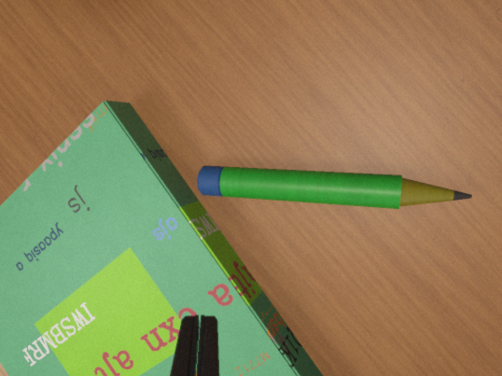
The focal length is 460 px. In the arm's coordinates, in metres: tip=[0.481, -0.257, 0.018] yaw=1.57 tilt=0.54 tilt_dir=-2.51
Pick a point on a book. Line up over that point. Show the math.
Book: at (121, 297)
Going straight down, the gripper lands at: (273, 250)
Error right in the picture ~ -0.070 m
Error up in the picture ~ -0.024 m
Picture right, in the arm's axes = (cos(yaw), sin(yaw)) = (cos(1.57), sin(1.57)) = (0.001, 1.000)
Picture up, in the arm's axes = (-sin(yaw), cos(yaw)) = (-1.000, 0.001)
Move = error right * picture right + error up * picture up = -0.070 * (0.001, 1.000) + (-0.024) * (-1.000, 0.001) = (0.024, -0.070) m
New position = tip + move = (0.481, -0.257) + (0.024, -0.070) = (0.505, -0.327) m
Distance to move = sqrt(0.024**2 + (-0.070)**2) = 0.074 m
Lined up before moving (within 0.02 m)? 0.074 >= 0.02, so no
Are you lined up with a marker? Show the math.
Marker: at (321, 187)
Going straight down, the gripper lands at: (273, 250)
Error right in the picture ~ 0.024 m
Error up in the picture ~ 0.033 m
Picture right, in the arm's axes = (cos(yaw), sin(yaw)) = (cos(1.57), sin(1.57)) = (0.001, 1.000)
Picture up, in the arm's axes = (-sin(yaw), cos(yaw)) = (-1.000, 0.001)
Move = error right * picture right + error up * picture up = 0.024 * (0.001, 1.000) + 0.033 * (-1.000, 0.001) = (-0.033, 0.024) m
New position = tip + move = (0.481, -0.257) + (-0.033, 0.024) = (0.448, -0.233) m
Distance to move = sqrt((-0.033)**2 + 0.024**2) = 0.041 m
Lined up (within 0.02 m)? 0.041 >= 0.02, so no
